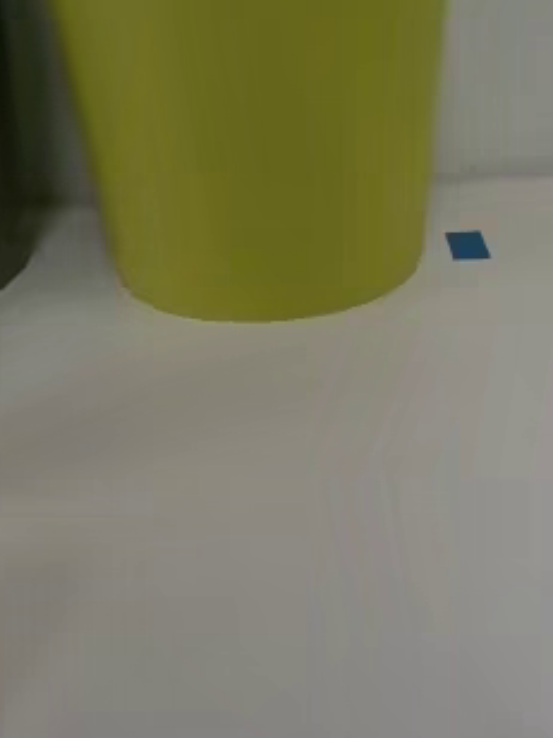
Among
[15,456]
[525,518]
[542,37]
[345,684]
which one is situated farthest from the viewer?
[542,37]

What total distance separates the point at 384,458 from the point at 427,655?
8.9 centimetres

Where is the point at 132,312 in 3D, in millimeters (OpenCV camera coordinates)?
(-67, -27, 439)

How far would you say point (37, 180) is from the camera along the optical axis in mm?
554

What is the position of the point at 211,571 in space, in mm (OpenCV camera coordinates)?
(-19, 60, 282)

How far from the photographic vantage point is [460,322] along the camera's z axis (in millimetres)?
411

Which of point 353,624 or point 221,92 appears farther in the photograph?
point 221,92

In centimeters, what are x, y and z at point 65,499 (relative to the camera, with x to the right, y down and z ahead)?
(-7.0, 4.3, 31.5)

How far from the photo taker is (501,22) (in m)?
0.529

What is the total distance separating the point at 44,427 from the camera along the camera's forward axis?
35.5cm

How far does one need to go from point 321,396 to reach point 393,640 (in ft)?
0.421

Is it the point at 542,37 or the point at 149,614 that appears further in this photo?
the point at 542,37

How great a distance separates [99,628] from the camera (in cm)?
26.4

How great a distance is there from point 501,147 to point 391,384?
0.260 metres

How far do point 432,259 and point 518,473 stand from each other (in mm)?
182

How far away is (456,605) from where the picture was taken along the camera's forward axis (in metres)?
0.264

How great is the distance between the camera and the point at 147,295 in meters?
0.443

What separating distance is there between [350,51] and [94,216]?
23.4 cm

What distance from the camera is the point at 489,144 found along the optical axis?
56.7 cm

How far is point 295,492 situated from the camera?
31.2cm

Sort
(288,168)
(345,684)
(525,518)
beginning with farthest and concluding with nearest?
(288,168), (525,518), (345,684)

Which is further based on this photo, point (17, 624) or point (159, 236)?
point (159, 236)

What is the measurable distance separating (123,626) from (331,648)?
0.058m
